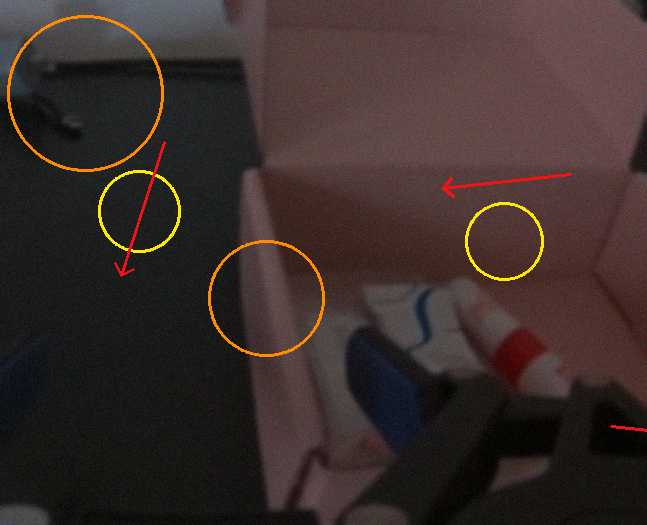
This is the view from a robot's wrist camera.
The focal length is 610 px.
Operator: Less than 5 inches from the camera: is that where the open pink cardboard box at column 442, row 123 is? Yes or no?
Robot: no
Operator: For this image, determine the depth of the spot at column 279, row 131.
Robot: 9 inches
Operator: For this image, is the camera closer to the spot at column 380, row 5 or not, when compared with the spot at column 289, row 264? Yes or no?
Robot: no
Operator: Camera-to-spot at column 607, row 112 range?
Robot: 10 inches
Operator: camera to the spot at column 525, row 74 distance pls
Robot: 11 inches
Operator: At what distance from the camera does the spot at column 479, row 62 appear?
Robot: 11 inches
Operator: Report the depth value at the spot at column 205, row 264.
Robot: 10 inches
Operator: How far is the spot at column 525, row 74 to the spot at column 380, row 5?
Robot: 3 inches
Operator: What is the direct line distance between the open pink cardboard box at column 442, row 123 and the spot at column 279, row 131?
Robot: 3 inches
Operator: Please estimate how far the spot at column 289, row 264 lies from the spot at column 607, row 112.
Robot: 6 inches
